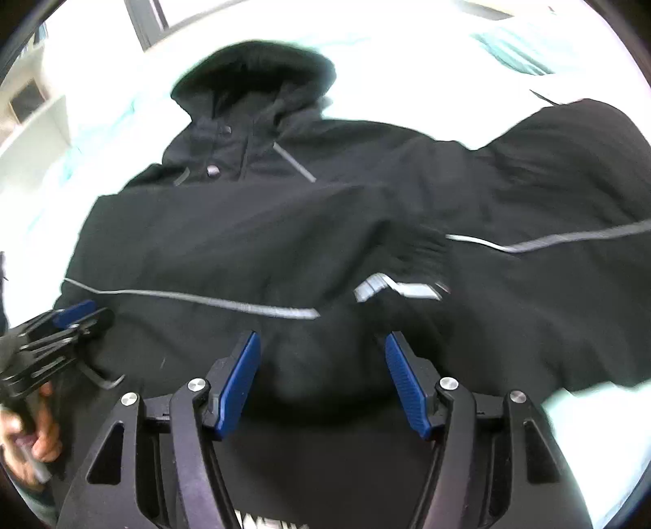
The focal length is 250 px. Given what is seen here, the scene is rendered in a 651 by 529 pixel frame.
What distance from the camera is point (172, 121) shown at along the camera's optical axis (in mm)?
439

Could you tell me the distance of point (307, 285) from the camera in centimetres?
14.4

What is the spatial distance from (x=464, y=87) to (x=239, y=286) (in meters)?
0.519

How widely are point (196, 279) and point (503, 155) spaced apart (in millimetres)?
303

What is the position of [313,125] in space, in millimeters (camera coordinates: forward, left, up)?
(290, 10, 196)

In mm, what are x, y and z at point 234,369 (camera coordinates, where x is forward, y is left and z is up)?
(83, 31, -35)

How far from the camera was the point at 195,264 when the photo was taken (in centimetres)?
16.2

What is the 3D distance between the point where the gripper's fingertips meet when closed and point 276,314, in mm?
33

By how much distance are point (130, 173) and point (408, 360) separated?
0.563 metres

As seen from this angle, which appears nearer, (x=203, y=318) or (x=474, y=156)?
(x=203, y=318)

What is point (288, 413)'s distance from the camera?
4.79 inches

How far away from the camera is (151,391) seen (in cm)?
12.8

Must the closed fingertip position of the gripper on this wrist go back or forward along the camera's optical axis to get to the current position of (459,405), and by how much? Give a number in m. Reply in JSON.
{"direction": "back", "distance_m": 0.069}

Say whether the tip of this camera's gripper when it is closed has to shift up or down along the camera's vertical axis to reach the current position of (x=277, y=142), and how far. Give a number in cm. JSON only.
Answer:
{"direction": "up", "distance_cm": 20.4}

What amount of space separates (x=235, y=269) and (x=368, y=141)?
22.2cm

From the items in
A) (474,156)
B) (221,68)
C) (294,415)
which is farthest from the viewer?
(221,68)

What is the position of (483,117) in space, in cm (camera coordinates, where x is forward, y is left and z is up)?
(27.1, -25.3, 24.3)

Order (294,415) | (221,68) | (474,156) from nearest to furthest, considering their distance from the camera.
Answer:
(294,415) → (474,156) → (221,68)

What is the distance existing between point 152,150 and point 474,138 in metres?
0.583

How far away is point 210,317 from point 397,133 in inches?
11.32

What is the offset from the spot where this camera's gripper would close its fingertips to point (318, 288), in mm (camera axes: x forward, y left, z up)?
(12, 2, 28)

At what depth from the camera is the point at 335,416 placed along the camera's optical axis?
122 mm

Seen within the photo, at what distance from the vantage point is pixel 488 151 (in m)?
0.206

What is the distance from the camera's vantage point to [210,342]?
14.2cm

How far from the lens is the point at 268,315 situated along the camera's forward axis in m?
0.144

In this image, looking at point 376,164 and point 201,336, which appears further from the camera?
point 376,164
